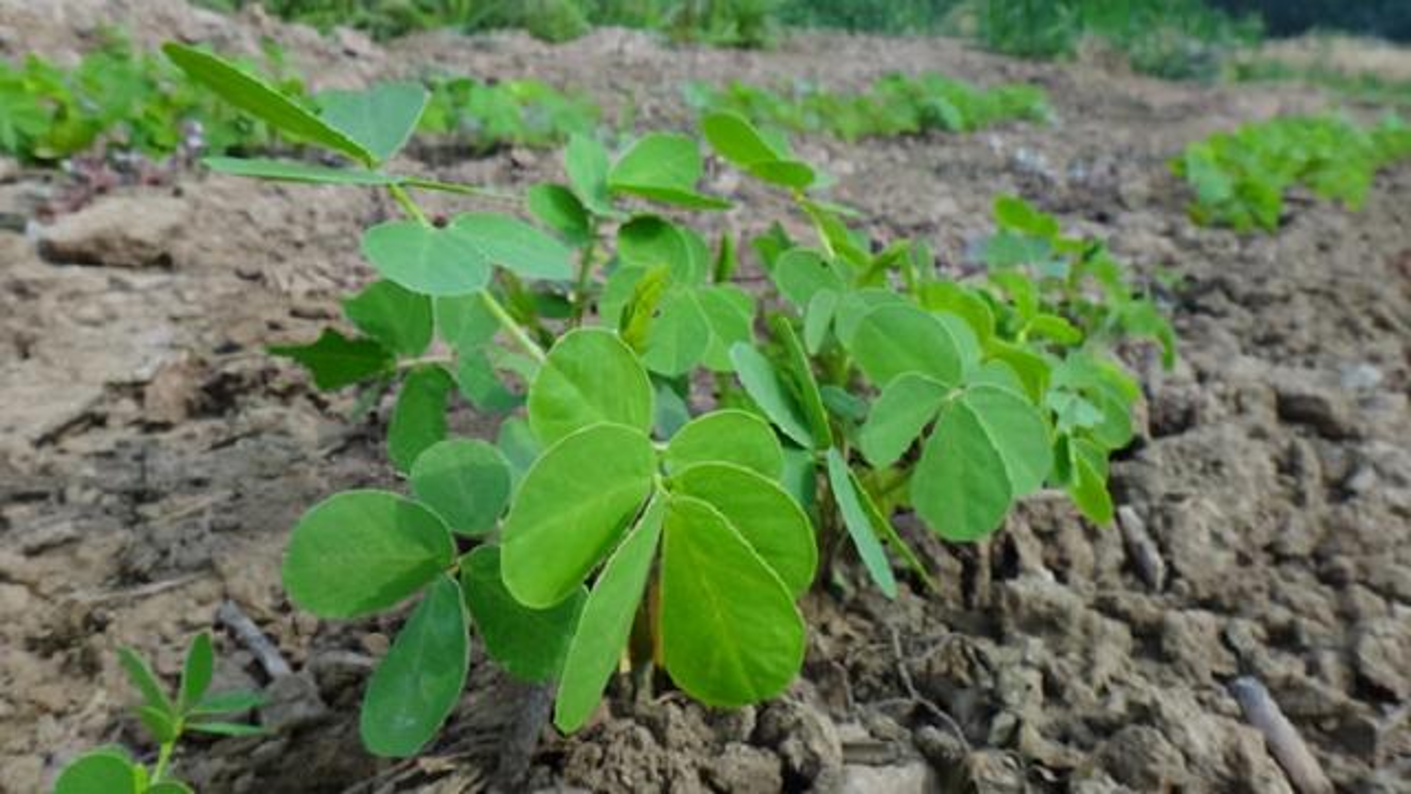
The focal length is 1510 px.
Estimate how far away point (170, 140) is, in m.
0.87
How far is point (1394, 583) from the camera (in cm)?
44.4
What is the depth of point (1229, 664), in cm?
40.4
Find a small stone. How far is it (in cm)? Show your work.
Pixel: (117, 232)
Edge pixels: (40, 245), (186, 221)
Size in pixels = √((186 - 40)² + (245 - 221)²) = 148 px
Real size ≈ 6.5 cm
Depth = focal length · real size / size in pixels = 1510 · 6.5 / 148 = 66.3 cm
